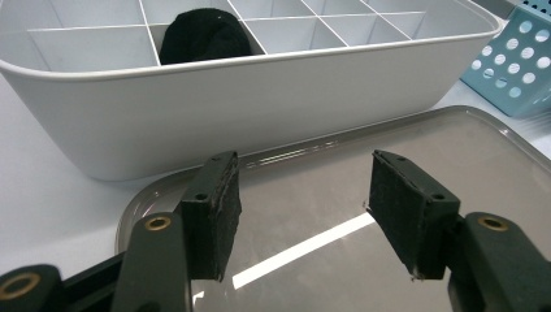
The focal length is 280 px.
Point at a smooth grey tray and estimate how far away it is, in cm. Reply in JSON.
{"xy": [315, 263], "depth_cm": 14.9}
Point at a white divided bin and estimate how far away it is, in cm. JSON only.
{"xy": [356, 61], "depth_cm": 15.5}
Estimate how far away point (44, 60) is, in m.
0.160
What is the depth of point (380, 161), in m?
0.090
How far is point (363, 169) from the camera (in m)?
0.196
